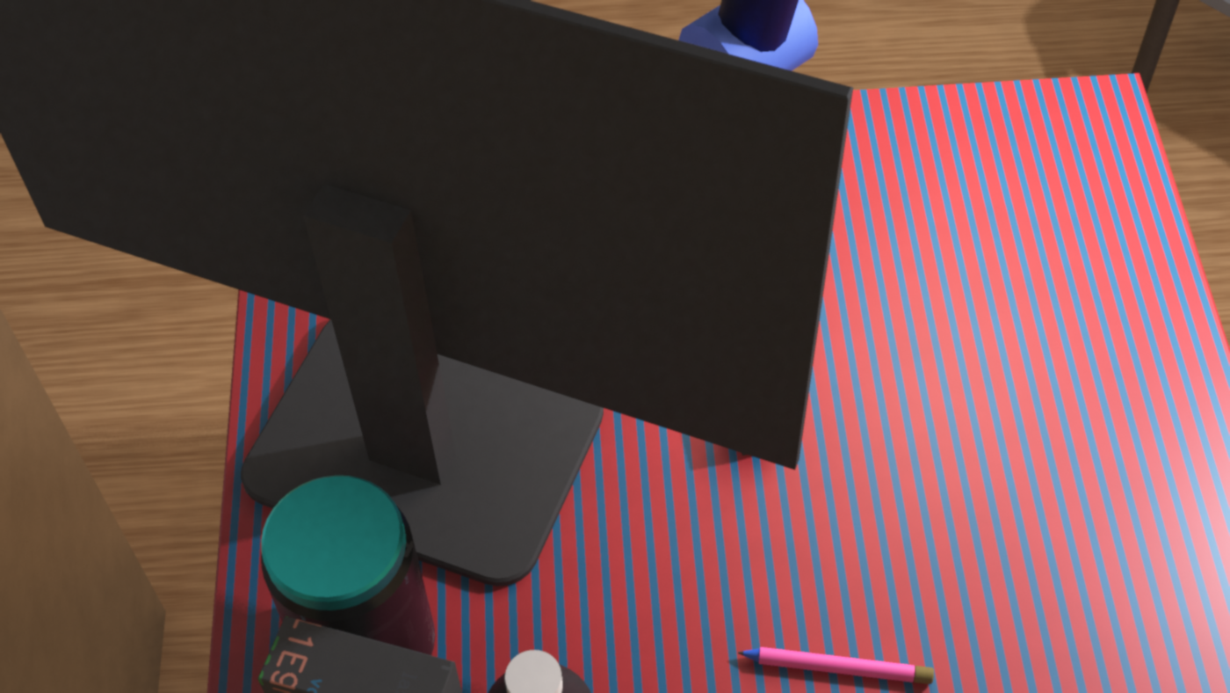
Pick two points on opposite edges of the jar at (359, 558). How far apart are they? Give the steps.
Actual size ~ 9.6 cm
Edges: (261, 536), (421, 572)
Apparent size = sqrt((421 - 261)**2 + (572 - 536)**2) = 164 px
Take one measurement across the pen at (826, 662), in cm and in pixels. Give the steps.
Actual size ~ 12.5 cm
Edges: (738, 652), (933, 676)
Apparent size = sqrt((933 - 738)**2 + (676 - 652)**2) = 196 px
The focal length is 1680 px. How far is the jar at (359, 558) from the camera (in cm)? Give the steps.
Depth = focal length * actual size / apparent size = 1680 * 9.6 / 164 = 98.3 cm
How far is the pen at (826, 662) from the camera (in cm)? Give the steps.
Depth = focal length * actual size / apparent size = 1680 * 12.5 / 196 = 107.1 cm
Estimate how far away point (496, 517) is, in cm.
113.8
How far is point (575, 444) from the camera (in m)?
1.169
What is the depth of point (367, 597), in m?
0.963
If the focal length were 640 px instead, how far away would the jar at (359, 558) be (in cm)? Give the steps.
Depth = focal length * actual size / apparent size = 640 * 9.6 / 164 = 37.5 cm
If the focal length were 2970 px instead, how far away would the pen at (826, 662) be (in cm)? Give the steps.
Depth = focal length * actual size / apparent size = 2970 * 12.5 / 196 = 189.4 cm
